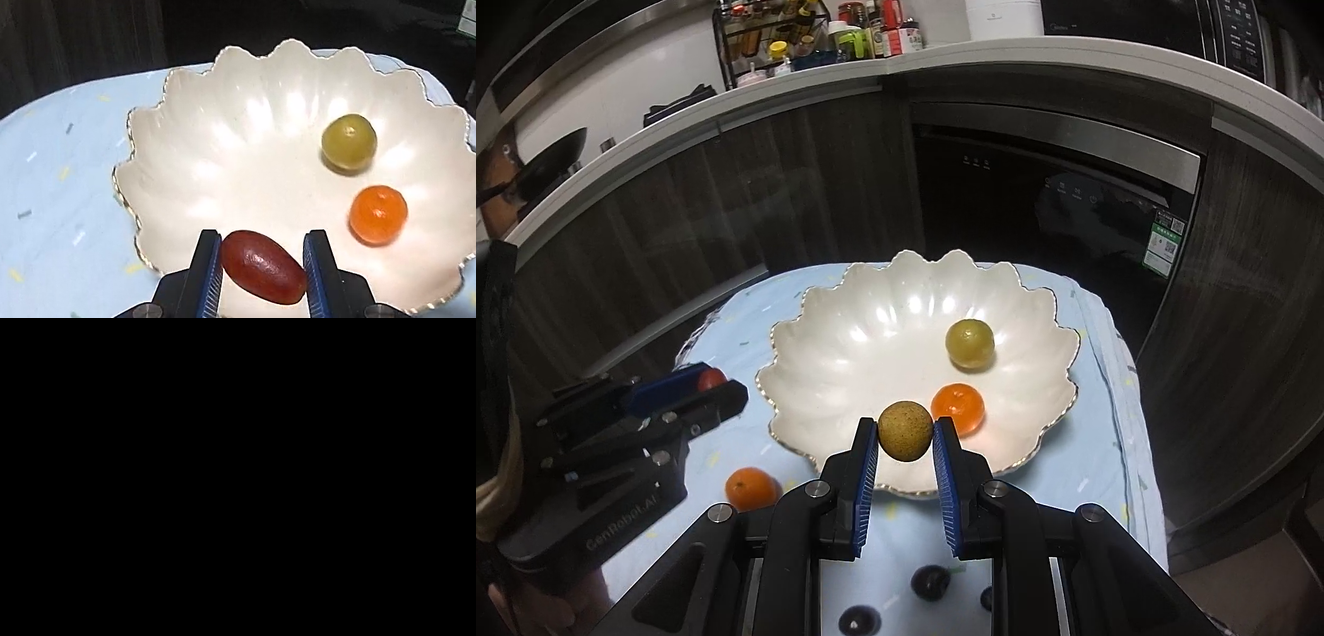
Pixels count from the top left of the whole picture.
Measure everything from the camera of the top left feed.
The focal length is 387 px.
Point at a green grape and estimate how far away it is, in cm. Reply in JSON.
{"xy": [348, 142], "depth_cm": 31.2}
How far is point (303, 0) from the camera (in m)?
0.575
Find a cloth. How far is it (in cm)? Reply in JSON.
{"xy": [27, 219], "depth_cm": 28.7}
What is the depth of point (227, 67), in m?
0.360
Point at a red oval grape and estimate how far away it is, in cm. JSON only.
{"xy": [262, 267], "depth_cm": 11.0}
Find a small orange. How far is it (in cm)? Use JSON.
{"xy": [378, 217], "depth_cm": 26.7}
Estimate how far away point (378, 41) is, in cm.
55.0
